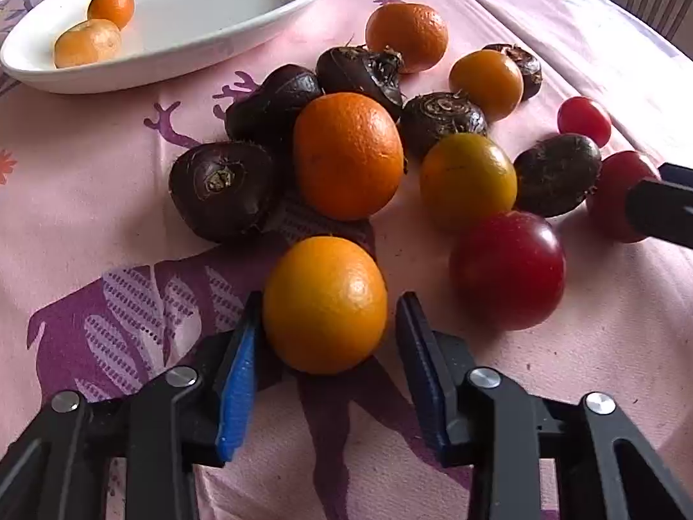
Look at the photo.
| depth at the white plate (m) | 0.277 |
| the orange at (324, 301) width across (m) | 0.034 |
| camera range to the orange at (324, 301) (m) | 0.098 |
